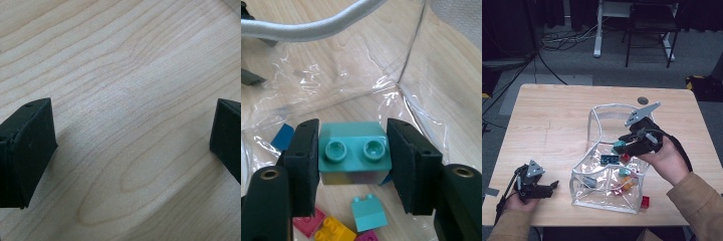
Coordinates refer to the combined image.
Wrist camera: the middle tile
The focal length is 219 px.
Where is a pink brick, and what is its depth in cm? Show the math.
Position in the image: (307, 223)
Endpoints: (299, 230), (319, 210)
Size in the image = √((319 − 299)² + (230 − 210)²) = 28 px
True size ≈ 3.1 cm
Depth = focal length × true size ÷ size in the image = 219 × 3.1 ÷ 28 = 24.2 cm
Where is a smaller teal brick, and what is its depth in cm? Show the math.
Position in the image: (369, 212)
Endpoints: (354, 216), (384, 208)
Size in the image = √((384 − 354)² + (216 − 208)²) = 31 px
True size ≈ 3.3 cm
Depth = focal length × true size ÷ size in the image = 219 × 3.3 ÷ 31 = 23.3 cm
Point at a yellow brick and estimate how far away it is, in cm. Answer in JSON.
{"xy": [334, 230], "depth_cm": 22.2}
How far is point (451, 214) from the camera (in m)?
0.064
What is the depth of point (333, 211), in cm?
25.8
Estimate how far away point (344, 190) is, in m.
0.266
